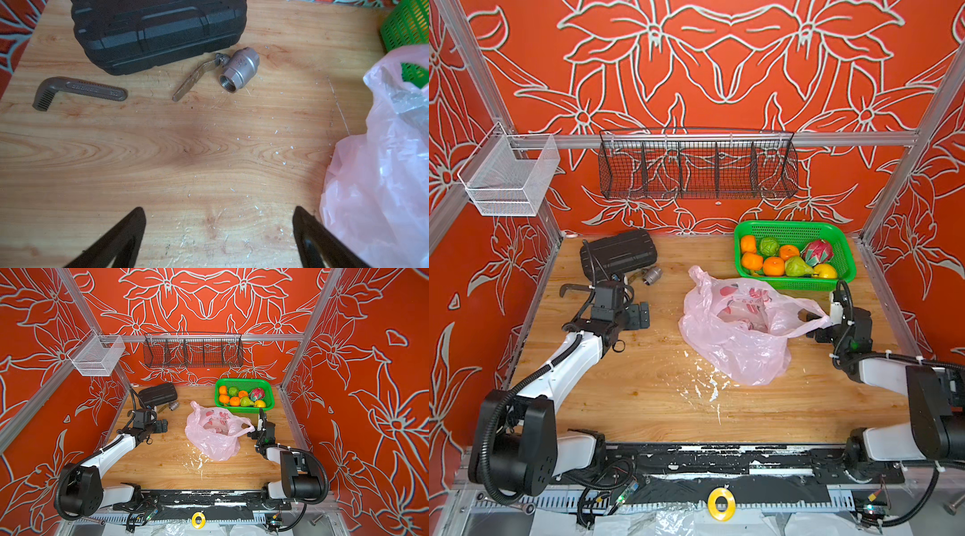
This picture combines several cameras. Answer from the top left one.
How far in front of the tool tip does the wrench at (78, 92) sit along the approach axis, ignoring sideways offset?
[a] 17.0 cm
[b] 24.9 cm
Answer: a
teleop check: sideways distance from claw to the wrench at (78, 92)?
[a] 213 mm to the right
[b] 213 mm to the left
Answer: b
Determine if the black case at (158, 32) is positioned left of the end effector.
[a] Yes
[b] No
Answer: a
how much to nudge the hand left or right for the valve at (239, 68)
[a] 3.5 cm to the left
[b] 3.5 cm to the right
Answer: b
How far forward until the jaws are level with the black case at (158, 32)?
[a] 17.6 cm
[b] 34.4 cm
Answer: a
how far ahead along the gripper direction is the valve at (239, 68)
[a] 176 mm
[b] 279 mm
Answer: a
